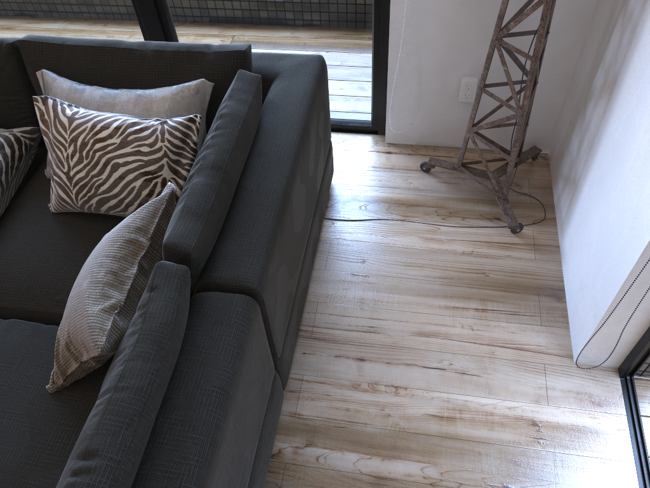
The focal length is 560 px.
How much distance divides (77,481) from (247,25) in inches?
71.6

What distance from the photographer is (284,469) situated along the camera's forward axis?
1.61 meters

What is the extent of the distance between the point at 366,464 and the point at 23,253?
46.6 inches

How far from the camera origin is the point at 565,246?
1.98 m

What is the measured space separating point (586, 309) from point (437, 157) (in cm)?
96

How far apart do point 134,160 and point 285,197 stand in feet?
1.50

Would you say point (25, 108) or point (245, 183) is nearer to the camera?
point (245, 183)

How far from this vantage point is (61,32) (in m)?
2.40

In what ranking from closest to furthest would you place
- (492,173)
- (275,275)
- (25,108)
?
1. (275,275)
2. (25,108)
3. (492,173)

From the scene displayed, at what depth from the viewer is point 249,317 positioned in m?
1.28

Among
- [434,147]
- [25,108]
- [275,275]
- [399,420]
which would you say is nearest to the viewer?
[275,275]

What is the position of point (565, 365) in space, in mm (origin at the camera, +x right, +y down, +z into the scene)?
(755, 355, 1768)

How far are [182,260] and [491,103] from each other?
1.50m

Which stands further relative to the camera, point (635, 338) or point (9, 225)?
point (9, 225)

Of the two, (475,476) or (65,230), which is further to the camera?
(65,230)

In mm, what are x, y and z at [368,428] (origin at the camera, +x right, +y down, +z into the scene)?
(130, 524, 1677)

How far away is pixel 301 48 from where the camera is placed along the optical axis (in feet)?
7.47

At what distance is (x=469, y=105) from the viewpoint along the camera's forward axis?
2.26 meters

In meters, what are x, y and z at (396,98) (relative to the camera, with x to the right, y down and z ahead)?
(0.29, -0.62, 2.29)

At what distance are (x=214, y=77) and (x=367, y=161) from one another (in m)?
0.85

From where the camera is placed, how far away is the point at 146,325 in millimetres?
1135

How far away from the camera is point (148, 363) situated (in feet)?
3.57

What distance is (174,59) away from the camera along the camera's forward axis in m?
1.77
